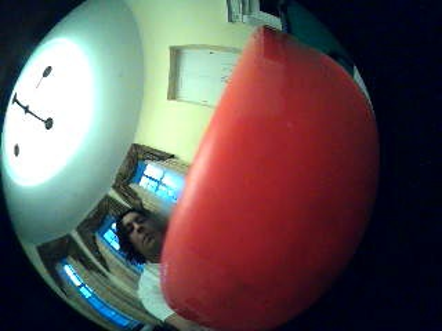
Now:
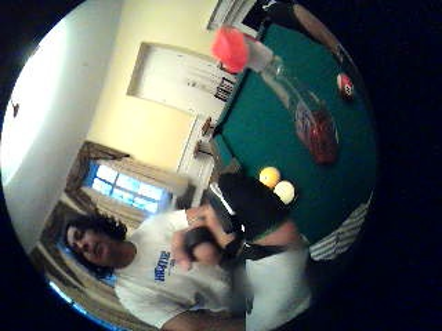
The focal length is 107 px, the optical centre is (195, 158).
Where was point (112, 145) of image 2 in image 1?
[157, 147]
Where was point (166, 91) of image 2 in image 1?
[205, 92]
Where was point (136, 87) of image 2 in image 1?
[175, 92]
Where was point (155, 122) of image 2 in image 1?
[197, 123]
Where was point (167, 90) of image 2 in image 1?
[206, 90]
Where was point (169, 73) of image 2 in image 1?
[205, 73]
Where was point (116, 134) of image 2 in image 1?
[161, 137]
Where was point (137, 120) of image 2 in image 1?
[180, 123]
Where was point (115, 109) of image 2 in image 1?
[158, 114]
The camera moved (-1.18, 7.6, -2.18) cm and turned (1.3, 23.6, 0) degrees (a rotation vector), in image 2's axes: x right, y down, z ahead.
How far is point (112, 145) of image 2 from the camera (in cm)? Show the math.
Match in image 1: (157, 147)
Lens distortion: too large to triangulate
Depth by eye: about 245.2 cm
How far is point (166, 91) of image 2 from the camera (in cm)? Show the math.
Match in image 1: (205, 92)
Lens distortion: too large to triangulate
Depth by eye: about 250.4 cm
